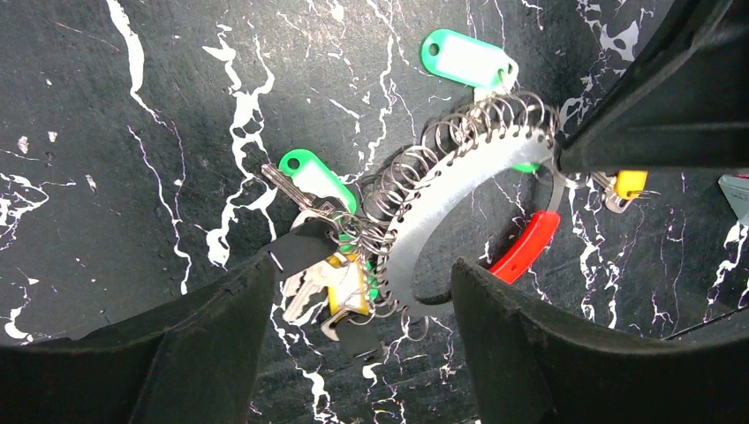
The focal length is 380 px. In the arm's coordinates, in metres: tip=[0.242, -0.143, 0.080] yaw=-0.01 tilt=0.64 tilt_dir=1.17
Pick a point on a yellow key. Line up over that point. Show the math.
Yellow key: pixel (625, 189)
Going straight down, the gripper lands at: (333, 220)
Gap right in the picture ≈ 0.194 m
Gap up in the picture ≈ 0.005 m
Picture right, in the arm's axes = (cos(yaw), sin(yaw)) = (cos(-0.01), sin(-0.01)) = (1.000, -0.010)
Picture up, in the arm's axes = (-sin(yaw), cos(yaw)) = (0.010, 1.000)
Move = gap right × picture right + gap up × picture up = 0.194 × (1.000, -0.010) + 0.005 × (0.010, 1.000) = (0.194, 0.003) m
Goal = tip + move = (0.242, -0.143) + (0.194, 0.003) = (0.436, -0.140) m
Distance to move = √(0.194² + 0.003²) = 0.194 m
Lined up already (within 0.02 m)? 0.194 ≥ 0.02, so no
